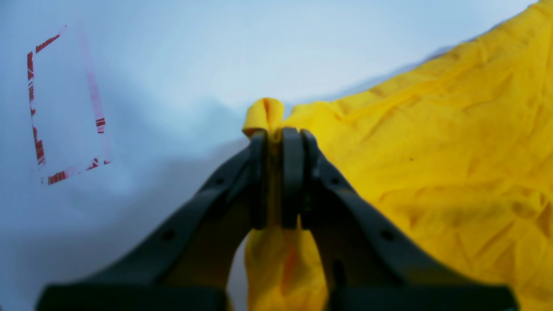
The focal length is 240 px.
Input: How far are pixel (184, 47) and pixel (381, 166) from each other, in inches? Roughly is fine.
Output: 8 inches
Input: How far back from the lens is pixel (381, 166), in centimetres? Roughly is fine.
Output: 15 centimetres
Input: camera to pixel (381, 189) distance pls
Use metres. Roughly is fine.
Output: 0.15 metres
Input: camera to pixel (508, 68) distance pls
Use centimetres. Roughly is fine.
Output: 14 centimetres
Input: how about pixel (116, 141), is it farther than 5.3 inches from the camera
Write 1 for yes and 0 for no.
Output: 1
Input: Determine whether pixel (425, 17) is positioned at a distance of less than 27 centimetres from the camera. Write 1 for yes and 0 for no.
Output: 1
